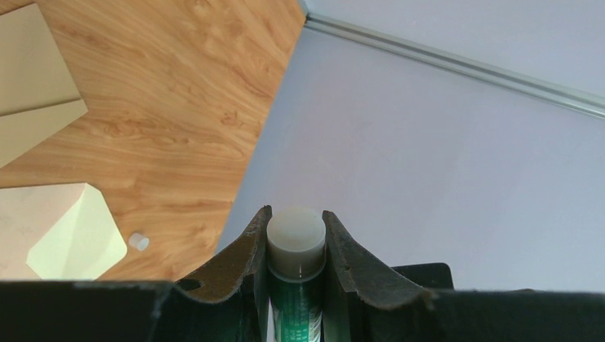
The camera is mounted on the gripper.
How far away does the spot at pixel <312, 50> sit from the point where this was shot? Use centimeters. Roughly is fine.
86 cm

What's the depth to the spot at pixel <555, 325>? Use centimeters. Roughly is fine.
3 cm

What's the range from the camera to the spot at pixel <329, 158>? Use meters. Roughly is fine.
0.84 m

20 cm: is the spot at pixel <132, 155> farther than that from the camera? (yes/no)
yes

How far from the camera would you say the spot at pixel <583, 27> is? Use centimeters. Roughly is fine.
53 cm

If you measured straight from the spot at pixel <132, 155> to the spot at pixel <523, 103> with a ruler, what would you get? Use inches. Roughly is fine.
30 in

